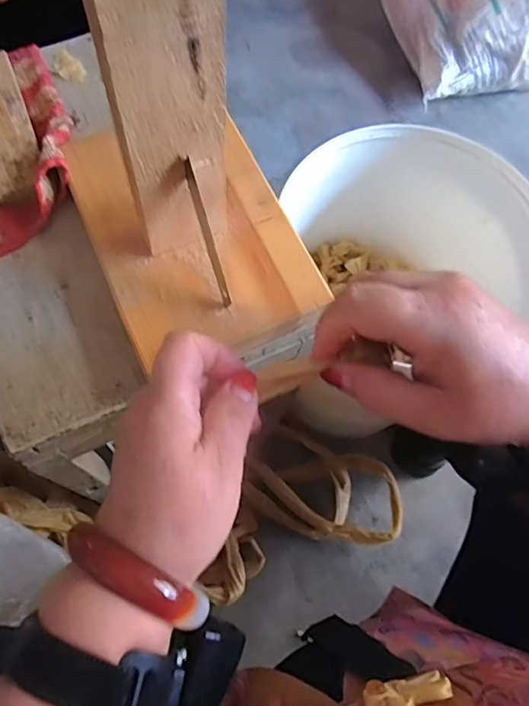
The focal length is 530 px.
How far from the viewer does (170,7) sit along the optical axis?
223mm

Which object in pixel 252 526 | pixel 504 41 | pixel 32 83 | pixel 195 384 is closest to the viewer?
pixel 195 384

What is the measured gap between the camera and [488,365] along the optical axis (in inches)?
9.13

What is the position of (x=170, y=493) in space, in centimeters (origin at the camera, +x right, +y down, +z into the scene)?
(-3.9, 5.9, 21.7)

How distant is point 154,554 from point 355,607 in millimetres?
632

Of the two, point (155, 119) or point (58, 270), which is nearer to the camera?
point (155, 119)

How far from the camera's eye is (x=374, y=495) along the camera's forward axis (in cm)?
80.0

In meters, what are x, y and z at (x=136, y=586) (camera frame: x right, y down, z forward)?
(-0.053, 0.096, 0.213)

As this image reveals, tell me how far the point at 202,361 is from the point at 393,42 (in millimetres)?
1167

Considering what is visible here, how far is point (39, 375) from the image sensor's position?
1.190ft

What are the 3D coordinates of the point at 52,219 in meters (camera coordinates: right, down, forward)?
(-0.169, -0.105, 0.412)

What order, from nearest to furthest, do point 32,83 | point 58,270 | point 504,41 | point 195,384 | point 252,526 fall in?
point 195,384 < point 58,270 < point 32,83 < point 252,526 < point 504,41

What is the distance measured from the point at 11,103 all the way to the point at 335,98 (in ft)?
2.688

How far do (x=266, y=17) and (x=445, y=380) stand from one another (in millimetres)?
1197

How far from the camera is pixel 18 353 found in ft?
1.208

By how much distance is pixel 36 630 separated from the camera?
20.3 cm

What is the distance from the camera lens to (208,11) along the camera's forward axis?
9.20 inches

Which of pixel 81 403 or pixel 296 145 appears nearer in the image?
pixel 81 403

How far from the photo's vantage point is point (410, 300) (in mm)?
237

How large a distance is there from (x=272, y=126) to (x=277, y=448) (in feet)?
2.181

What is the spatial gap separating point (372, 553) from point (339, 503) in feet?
0.278

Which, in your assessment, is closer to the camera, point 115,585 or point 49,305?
point 115,585

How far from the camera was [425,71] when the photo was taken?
108.8cm
